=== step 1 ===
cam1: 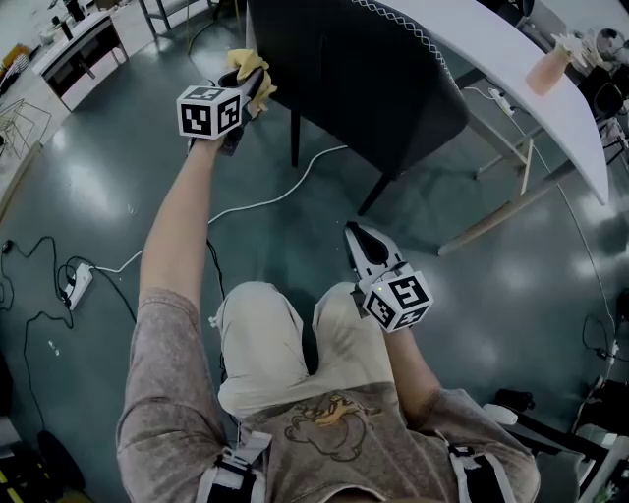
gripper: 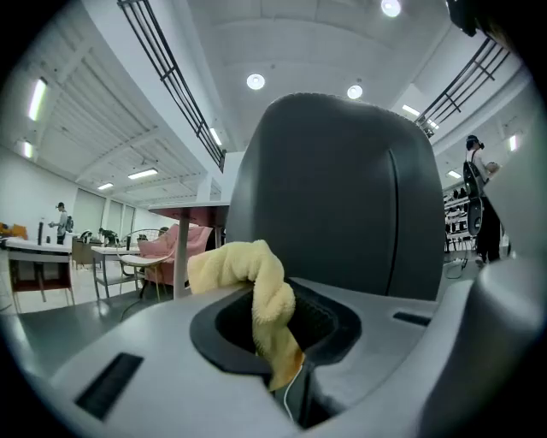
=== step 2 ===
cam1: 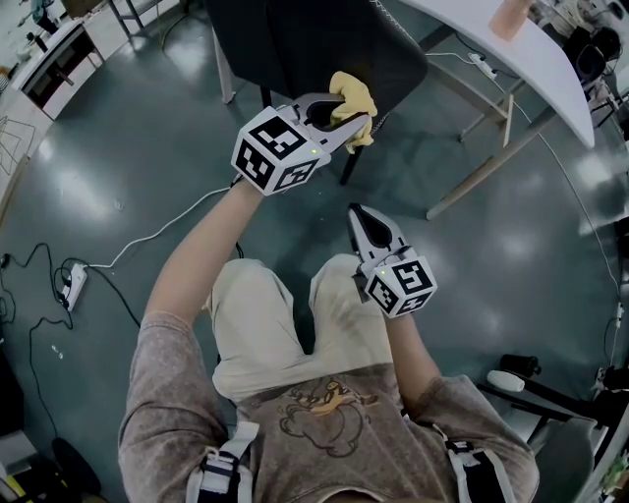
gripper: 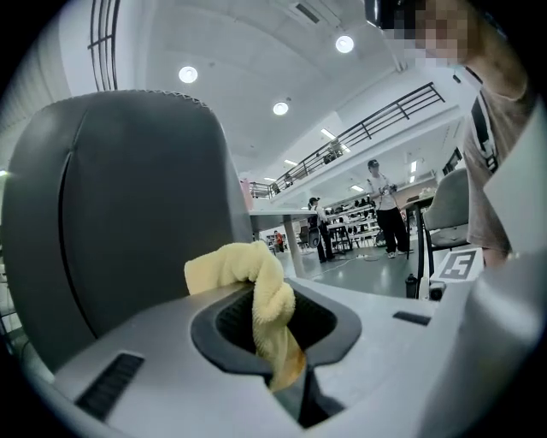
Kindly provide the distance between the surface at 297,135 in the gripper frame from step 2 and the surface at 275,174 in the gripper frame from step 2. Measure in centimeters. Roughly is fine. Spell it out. Three hundred ninety-one centimetres.
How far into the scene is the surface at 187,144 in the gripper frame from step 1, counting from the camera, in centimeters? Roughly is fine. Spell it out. Two hundred five centimetres.
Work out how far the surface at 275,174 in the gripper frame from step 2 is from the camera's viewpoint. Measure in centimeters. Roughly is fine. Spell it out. Nine hundred fifty-four centimetres.
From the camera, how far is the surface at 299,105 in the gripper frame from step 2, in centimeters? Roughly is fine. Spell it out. Four hundred twenty-four centimetres.
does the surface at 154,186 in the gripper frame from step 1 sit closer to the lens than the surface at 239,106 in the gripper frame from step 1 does Yes.
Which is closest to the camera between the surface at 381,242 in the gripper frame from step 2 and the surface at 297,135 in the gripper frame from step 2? The surface at 381,242 in the gripper frame from step 2.
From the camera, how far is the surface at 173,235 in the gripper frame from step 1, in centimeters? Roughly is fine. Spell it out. One hundred forty-eight centimetres.
